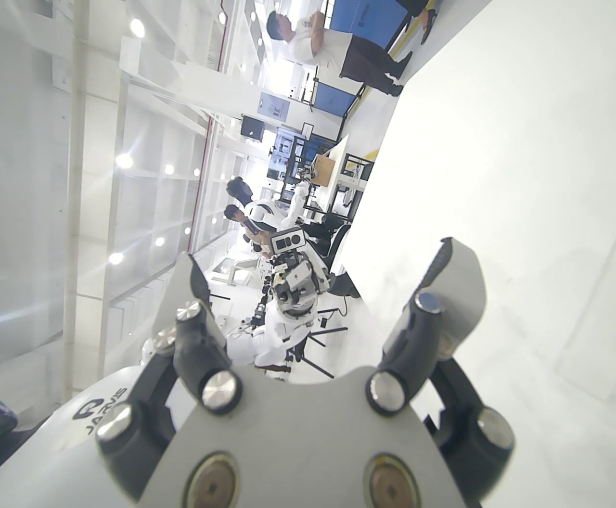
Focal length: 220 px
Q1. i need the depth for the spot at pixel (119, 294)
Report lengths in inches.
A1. 142.7 in.

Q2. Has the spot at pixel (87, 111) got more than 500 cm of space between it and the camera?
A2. No.

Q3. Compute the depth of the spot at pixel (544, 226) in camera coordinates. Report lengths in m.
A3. 0.194 m.

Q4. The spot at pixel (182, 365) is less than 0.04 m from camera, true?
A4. No.

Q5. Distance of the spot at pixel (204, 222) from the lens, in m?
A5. 4.986 m.

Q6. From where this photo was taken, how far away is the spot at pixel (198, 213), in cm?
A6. 475.4 cm.

